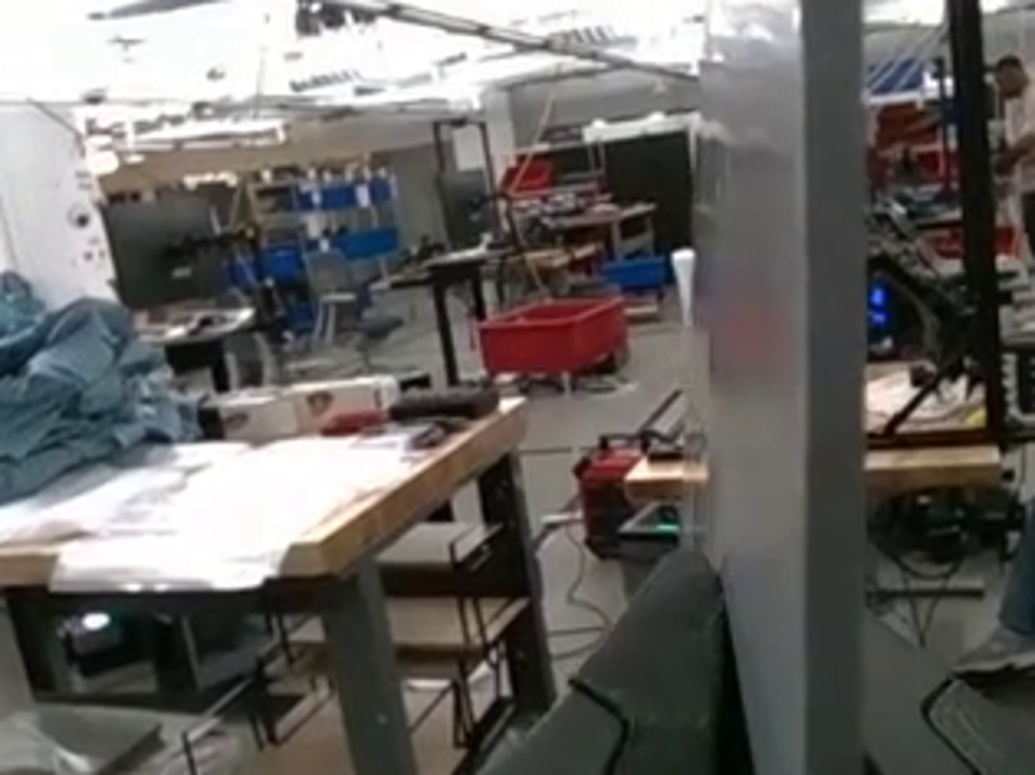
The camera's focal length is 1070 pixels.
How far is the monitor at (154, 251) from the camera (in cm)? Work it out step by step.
Real size: about 43.5 cm
Endpoints: (114, 259), (217, 241)
Size in the image = sqrt((217 - 114)^2 + (259 - 241)^2) = 105 px
Distance from the camera = focal length * real size / size in the image = 1070 * 43.5 / 105 = 443.3 cm
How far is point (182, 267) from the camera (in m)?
4.66
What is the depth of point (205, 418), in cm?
199.1
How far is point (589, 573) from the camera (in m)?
3.80
